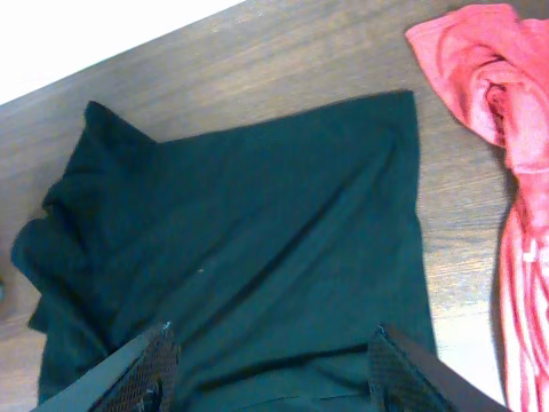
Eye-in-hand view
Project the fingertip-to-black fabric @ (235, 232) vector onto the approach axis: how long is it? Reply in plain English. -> About 36.2 centimetres along the axis.
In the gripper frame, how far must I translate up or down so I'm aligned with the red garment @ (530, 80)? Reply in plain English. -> Just 3.1 centimetres up.
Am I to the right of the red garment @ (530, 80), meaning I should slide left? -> No.
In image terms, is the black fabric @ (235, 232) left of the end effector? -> Yes.
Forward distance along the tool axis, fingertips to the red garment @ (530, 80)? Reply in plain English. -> 32.5 centimetres along the approach axis.
